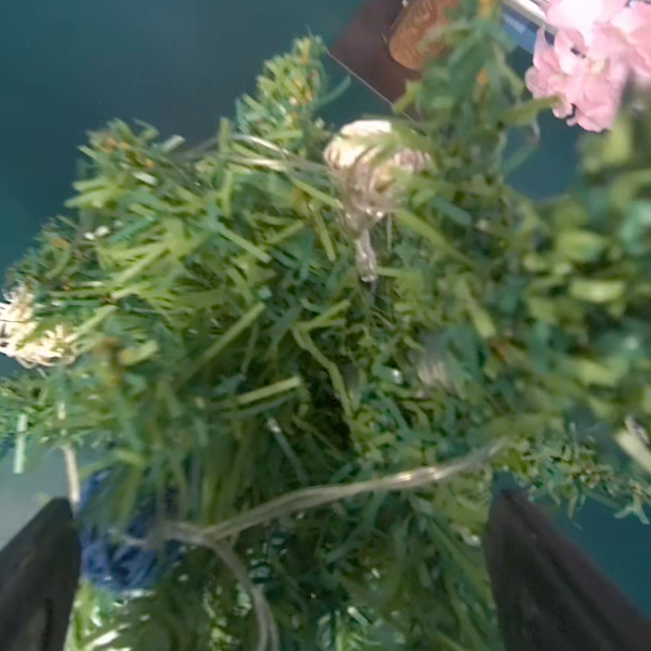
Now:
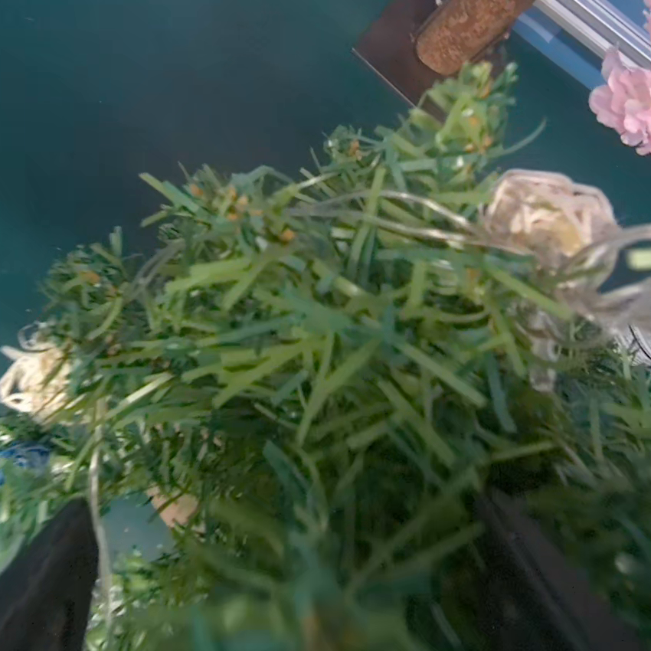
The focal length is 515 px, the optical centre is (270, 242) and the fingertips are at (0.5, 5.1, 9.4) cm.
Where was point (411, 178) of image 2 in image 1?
[254, 125]
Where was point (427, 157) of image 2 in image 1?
[265, 109]
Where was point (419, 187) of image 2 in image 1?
[260, 131]
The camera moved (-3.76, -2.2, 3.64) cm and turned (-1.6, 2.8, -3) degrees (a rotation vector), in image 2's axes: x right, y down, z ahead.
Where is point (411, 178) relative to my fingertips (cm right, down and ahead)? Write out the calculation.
Match in image 1: (254, 125)
Lens distortion: small
Corrected for the turn = (254, 125) rotated by (1.6, -2.8, 3) degrees = (235, 108)
Shift in x = 235 − 411 = -176 px
Pixels from centre = 235 − 270 = -35 px
Depth = (focal length × move right − pixels from centre × move ahead) / shift = (515 × (-3.76) − (-35) × 3.64) / (-176) = (-1936.4 − (-127.4)) / (-176) = -1809 / (-176) = 10.3 cm
Right of the camera = (x − centre x) × depth / focal length = (411 − 270) × 10.3 / 515 = 2.8 cm
Down from the camera = (y − centre y) × depth / focal length = (178 − 242) × 10.3 / 515 = -1.3 cm
Offset = (right, down, depth) − fingertips = (2.8, -1.3, 10.3) − (0.5, 5.1, 9.4) = (2.3, -6.4, 0.9) cm
Between the fingers? no
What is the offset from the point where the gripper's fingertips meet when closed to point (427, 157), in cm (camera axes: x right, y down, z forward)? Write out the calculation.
Match in image 1: (265, 109)
Lens distortion: small
Corrected for the turn = (265, 109) rotated by (1.6, -2.8, 3) degrees = (247, 93)
Shift in x = 247 − 427 = -180 px
Pixels from centre = 247 − 270 = -23 px
Depth = (focal length × move right − pixels from centre × move ahead) / shift = (515 × (-3.76) − (-23) × 3.64) / (-180) = (-1936.4 − (-83.72)) / (-180) = -1852.68 / (-180) = 10.3 cm
Right of the camera = (x − centre x) × depth / focal length = (427 − 270) × 10.3 / 515 = 3.1 cm
Down from the camera = (y − centre y) × depth / focal length = (157 − 242) × 10.3 / 515 = -1.7 cm
Offset = (right, down, depth) − fingertips = (3.1, -1.7, 10.3) − (0.5, 5.1, 9.4) = (2.6, -6.8, 0.9) cm
Between the fingers? no
